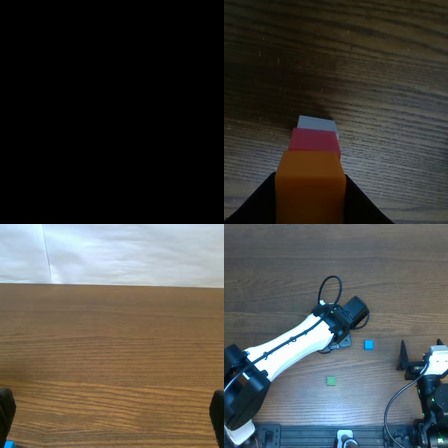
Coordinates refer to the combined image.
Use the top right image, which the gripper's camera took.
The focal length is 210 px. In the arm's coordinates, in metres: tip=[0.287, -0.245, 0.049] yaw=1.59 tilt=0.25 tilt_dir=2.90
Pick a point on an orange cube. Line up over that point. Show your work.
Orange cube: pixel (311, 184)
Where the gripper would land: (307, 186)
Offset right in the picture ≈ 0.001 m
Offset up in the picture ≈ 0.013 m
Picture right, in the arm's axes = (cos(yaw), sin(yaw)) = (cos(1.59), sin(1.59)) = (-0.019, 1.000)
Picture up, in the arm's axes = (-sin(yaw), cos(yaw)) = (-1.000, -0.019)
Move = offset right × picture right + offset up × picture up = 0.001 × (-0.019, 1.000) + 0.013 × (-1.000, -0.019) = (-0.013, 0.001) m
Target = tip + move = (0.287, -0.245) + (-0.013, 0.001) = (0.274, -0.244) m
Distance to move = √((-0.013)² + 0.001²) = 0.013 m
Lined up to begin with (within 0.02 m)? 0.013 < 0.02, so yes
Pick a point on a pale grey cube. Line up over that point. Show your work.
Pale grey cube: pixel (316, 124)
Where the gripper would land: (307, 186)
Offset right in the picture ≈ 0.006 m
Offset up in the picture ≈ 0.016 m
Picture right, in the arm's axes = (cos(yaw), sin(yaw)) = (cos(1.59), sin(1.59)) = (-0.019, 1.000)
Picture up, in the arm's axes = (-sin(yaw), cos(yaw)) = (-1.000, -0.019)
Move = offset right × picture right + offset up × picture up = 0.006 × (-0.019, 1.000) + 0.016 × (-1.000, -0.019) = (-0.016, 0.006) m
Target = tip + move = (0.287, -0.245) + (-0.016, 0.006) = (0.271, -0.239) m
Distance to move = √((-0.016)² + 0.006²) = 0.017 m
Lined up to begin with (within 0.02 m)? 0.017 < 0.02, so yes
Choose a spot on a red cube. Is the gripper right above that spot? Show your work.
Red cube: pixel (315, 140)
Where the gripper would land: (307, 186)
Offset right in the picture ≈ 0.004 m
Offset up in the picture ≈ 0.016 m
Picture right, in the arm's axes = (cos(yaw), sin(yaw)) = (cos(1.59), sin(1.59)) = (-0.019, 1.000)
Picture up, in the arm's axes = (-sin(yaw), cos(yaw)) = (-1.000, -0.019)
Move = offset right × picture right + offset up × picture up = 0.004 × (-0.019, 1.000) + 0.016 × (-1.000, -0.019) = (-0.016, 0.004) m
Target = tip + move = (0.287, -0.245) + (-0.016, 0.004) = (0.271, -0.241) m
Distance to move = √((-0.016)² + 0.004²) = 0.016 m
Lined up (within 0.02 m)? 0.016 < 0.02, so yes
